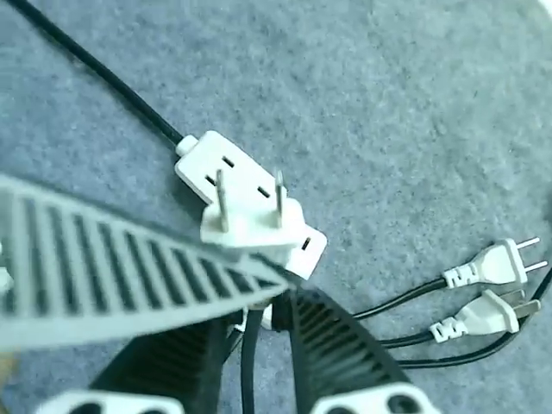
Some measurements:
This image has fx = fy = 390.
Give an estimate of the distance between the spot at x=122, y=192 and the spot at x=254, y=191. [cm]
Straight line: 6.7 centimeters.
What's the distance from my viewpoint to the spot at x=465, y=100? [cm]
About 21.6 centimeters.
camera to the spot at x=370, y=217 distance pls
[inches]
It's 8.1 inches away.
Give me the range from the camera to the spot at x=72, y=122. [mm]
The depth is 194 millimeters.
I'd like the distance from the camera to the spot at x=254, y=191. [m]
0.179 meters or so.
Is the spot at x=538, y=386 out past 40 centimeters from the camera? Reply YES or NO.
NO
